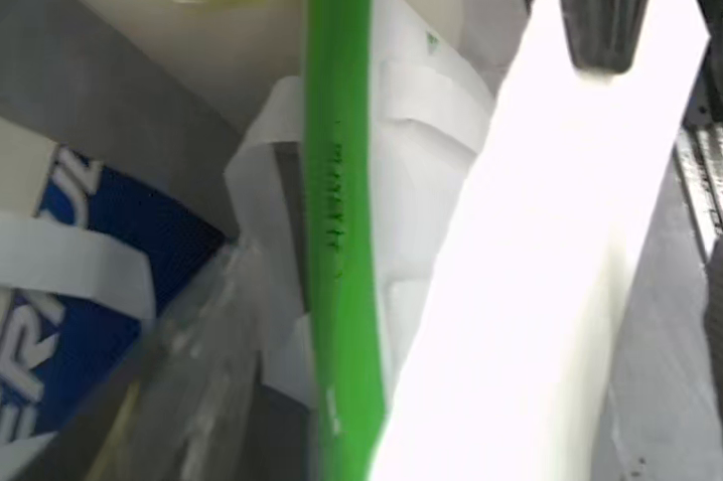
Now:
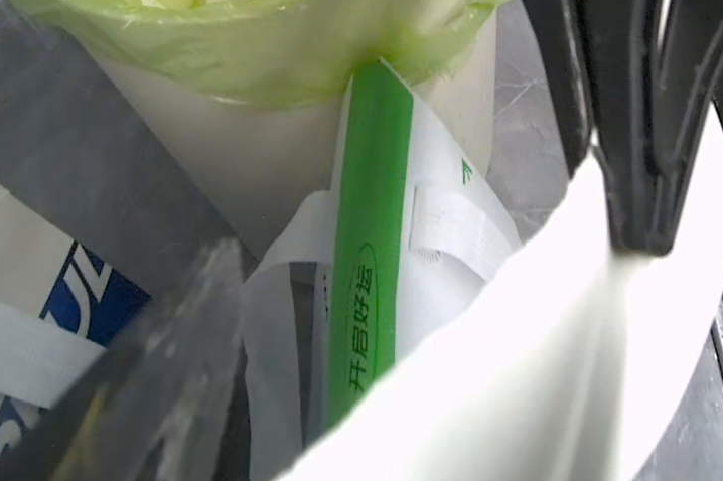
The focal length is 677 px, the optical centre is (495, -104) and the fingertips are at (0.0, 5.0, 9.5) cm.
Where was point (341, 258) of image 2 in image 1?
[312, 136]
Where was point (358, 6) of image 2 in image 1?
out of view
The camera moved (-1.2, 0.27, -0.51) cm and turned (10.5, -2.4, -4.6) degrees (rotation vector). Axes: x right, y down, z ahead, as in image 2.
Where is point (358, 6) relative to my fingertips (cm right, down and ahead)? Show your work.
In image 1: out of view, so can't triangulate
Estimated depth ≈ 29.2 cm
Right of the camera ≈ -5.9 cm
Down from the camera ≈ 4.5 cm
Offset = (right, down, depth) - fingertips = (-5.9, 4.5, 29.2) - (0.0, 5.0, 9.5) = (-5.9, -0.5, 19.7) cm
Between the fingers? no
